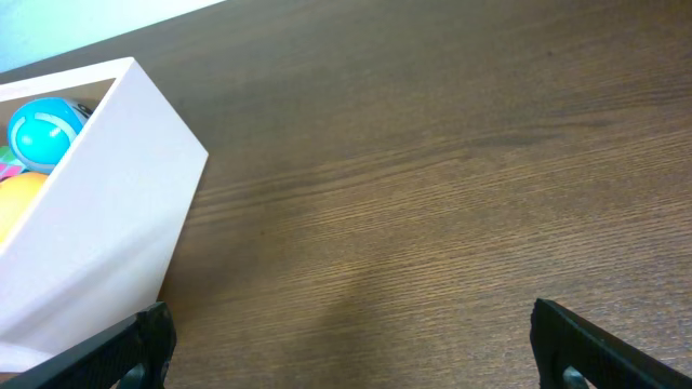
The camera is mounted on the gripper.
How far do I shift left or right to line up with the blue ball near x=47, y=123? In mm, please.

For the blue ball near x=47, y=123: 211 millimeters to the left.

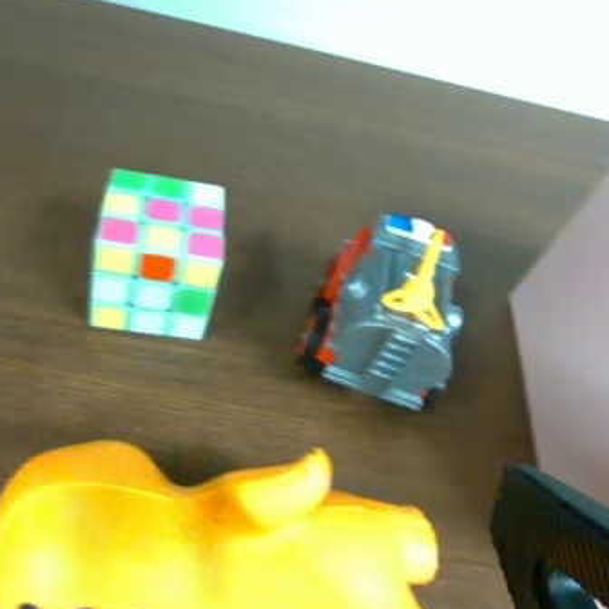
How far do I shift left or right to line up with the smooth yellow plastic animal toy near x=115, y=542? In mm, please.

For the smooth yellow plastic animal toy near x=115, y=542: 27 millimeters to the left.

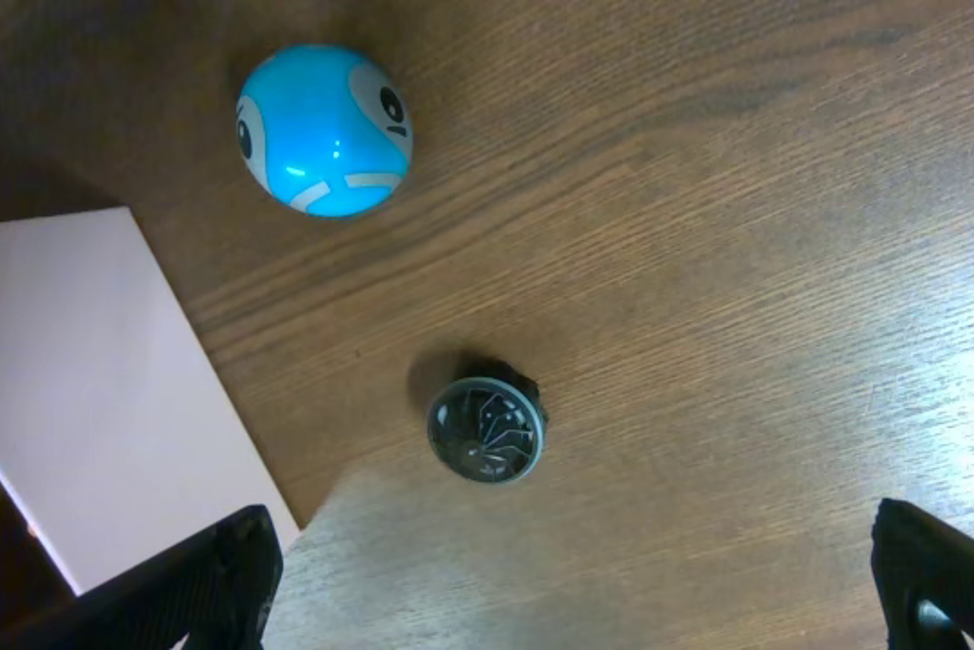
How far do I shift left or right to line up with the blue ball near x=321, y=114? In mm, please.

For the blue ball near x=321, y=114: 79 millimeters to the left.

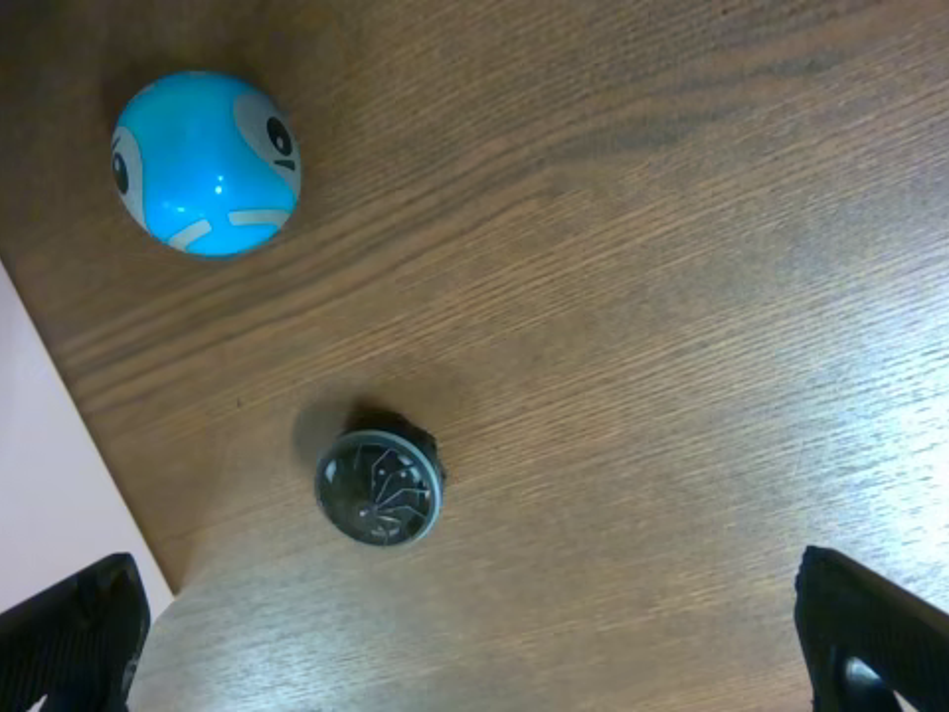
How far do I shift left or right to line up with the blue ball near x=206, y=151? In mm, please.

For the blue ball near x=206, y=151: 76 millimeters to the left.

